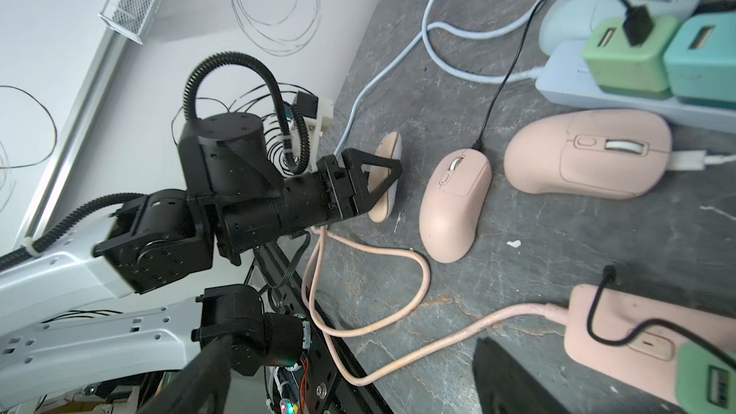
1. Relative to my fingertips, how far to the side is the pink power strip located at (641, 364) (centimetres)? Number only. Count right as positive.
15.2
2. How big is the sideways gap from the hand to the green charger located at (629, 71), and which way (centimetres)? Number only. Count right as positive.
16.3
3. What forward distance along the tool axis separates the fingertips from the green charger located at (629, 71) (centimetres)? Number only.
12.6
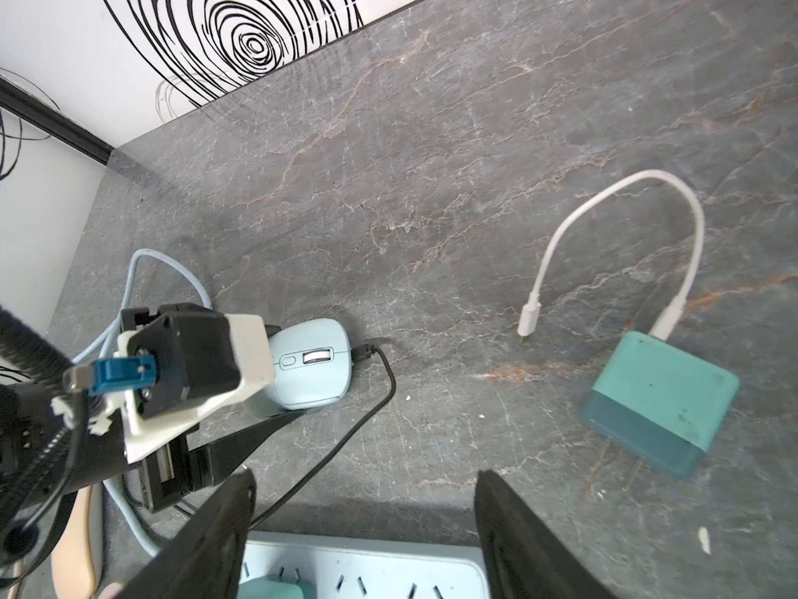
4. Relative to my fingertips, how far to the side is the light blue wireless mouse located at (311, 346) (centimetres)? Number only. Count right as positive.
-3.8
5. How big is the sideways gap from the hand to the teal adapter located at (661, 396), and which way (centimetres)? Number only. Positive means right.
12.5
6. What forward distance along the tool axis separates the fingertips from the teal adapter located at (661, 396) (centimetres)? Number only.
4.8
